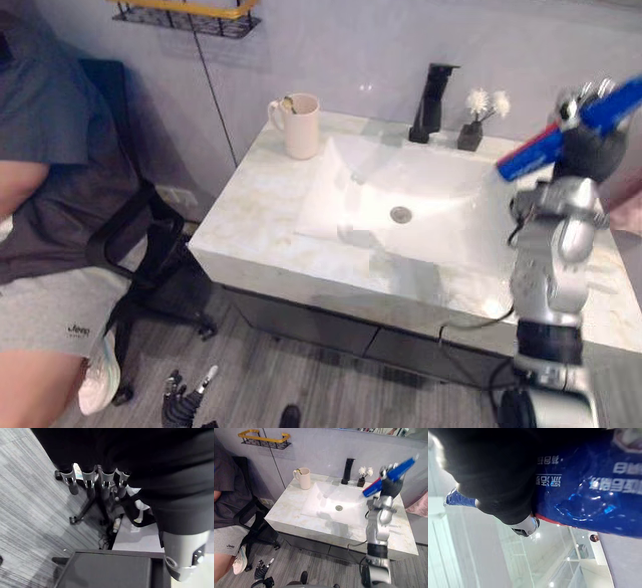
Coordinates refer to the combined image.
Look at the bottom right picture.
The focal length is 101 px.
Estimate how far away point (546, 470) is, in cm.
6.3
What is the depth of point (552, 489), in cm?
6.6
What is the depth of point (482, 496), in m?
0.056
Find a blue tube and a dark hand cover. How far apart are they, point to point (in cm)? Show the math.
Blue tube: pixel (588, 495), depth ≈ 5.6 cm
Dark hand cover: pixel (495, 478), depth ≈ 5.2 cm
Offset across the image ≈ 5.1 cm
Depth offset = 5.6 - 5.2 = 0.4 cm
Total distance = √(offset across the image² + depth offset²) = √(5.1² + 0.4²) = 5.1 cm
